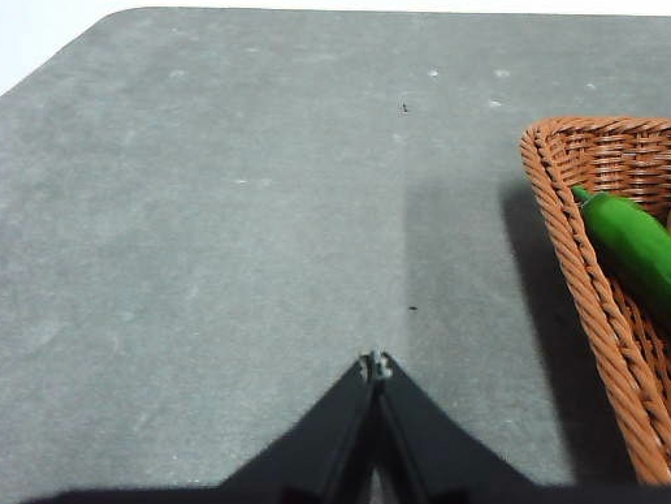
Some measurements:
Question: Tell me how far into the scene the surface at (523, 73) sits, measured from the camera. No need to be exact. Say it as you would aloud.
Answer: fifty-five centimetres

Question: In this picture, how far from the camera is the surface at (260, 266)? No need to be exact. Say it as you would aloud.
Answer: thirty-three centimetres

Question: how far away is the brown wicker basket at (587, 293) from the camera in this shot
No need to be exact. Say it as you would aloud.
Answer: twenty-one centimetres

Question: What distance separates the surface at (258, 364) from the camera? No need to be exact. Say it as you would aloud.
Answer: twenty-seven centimetres

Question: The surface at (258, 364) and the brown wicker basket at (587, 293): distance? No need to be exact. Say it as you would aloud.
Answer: fifteen centimetres

